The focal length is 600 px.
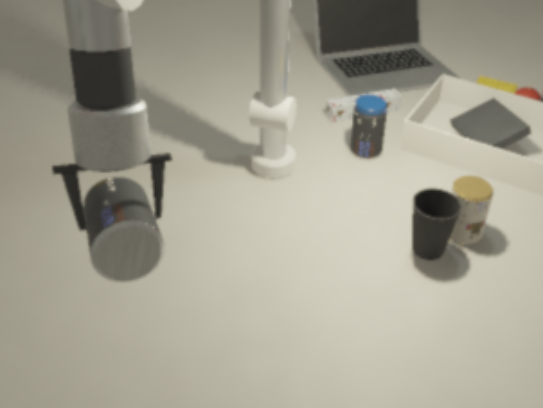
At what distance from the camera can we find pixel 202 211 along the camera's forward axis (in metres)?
1.141

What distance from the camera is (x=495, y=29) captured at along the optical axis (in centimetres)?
181.7

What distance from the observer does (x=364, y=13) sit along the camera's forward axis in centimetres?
159.7

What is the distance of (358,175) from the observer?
122.0 cm

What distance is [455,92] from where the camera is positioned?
1.414m

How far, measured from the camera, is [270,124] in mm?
1144

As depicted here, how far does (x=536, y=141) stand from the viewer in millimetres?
1309

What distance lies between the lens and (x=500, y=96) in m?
1.352

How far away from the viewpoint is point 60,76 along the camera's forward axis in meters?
1.536
